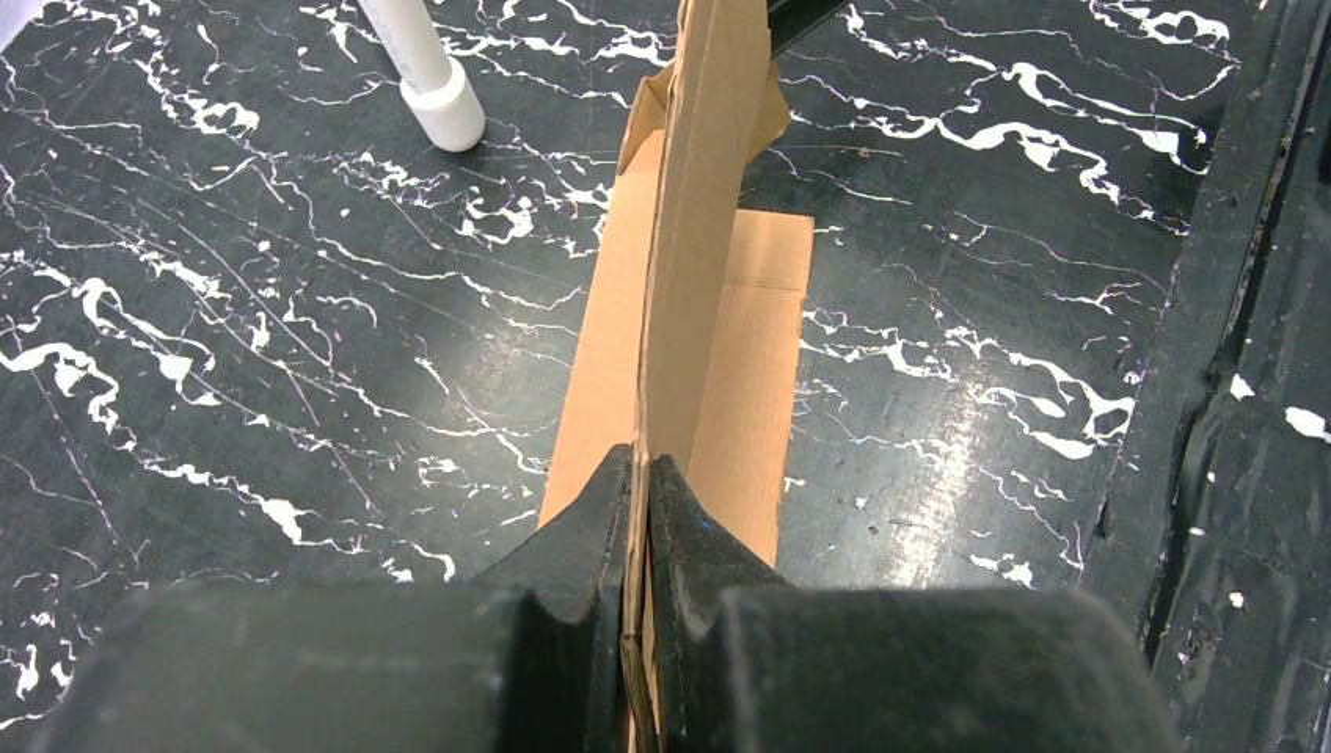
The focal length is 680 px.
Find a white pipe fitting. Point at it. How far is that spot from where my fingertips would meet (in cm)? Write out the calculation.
Where the fingertips would meet: at (642, 464), depth ≈ 14.9 cm
White pipe fitting: at (441, 101), depth ≈ 33.9 cm
Forward = object depth − fingertip depth = 33.9 − 14.9 = 19.0 cm
Right of the fingertips ≈ -10.4 cm
Down from the fingertips ≈ -15.9 cm
Straight-line distance = √(forward² + right² + down²) = √(19.0² + (-10.4)² + (-15.9)²) = 26.9 cm
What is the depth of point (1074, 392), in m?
0.317
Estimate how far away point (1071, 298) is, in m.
0.331
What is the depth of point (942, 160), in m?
0.359
